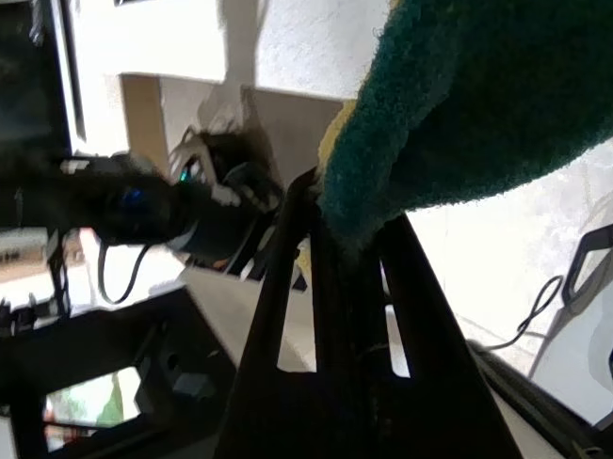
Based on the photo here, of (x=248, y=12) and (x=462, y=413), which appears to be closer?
(x=462, y=413)

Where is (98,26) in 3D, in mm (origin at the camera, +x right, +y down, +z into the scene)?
(-403, -392, 1143)

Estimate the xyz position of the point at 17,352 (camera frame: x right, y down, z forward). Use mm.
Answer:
(-142, 60, 291)

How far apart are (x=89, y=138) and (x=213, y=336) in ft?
4.079

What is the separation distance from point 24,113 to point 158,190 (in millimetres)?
949

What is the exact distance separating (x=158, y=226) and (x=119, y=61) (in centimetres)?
59.6

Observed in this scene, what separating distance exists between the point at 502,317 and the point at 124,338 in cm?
132.3

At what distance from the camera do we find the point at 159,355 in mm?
310

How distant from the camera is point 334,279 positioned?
0.102 meters

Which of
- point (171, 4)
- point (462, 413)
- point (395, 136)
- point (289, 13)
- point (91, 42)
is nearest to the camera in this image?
point (462, 413)

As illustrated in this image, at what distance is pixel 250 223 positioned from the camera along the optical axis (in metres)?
0.669

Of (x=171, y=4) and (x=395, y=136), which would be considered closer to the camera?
(x=395, y=136)

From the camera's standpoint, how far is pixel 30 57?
51.28 inches

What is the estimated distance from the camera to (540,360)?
114.7 centimetres

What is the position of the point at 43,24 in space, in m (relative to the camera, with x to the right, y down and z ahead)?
(-0.568, -0.442, 1.271)

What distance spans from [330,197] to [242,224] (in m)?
0.563

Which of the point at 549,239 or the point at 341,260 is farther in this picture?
the point at 549,239

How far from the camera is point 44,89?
1357 mm

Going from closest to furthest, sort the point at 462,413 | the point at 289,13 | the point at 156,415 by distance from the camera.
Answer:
the point at 462,413, the point at 156,415, the point at 289,13

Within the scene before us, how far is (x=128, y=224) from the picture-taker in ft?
1.933

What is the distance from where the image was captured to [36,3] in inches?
48.51

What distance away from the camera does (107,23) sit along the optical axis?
3.571 feet

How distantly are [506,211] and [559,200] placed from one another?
5.96 inches
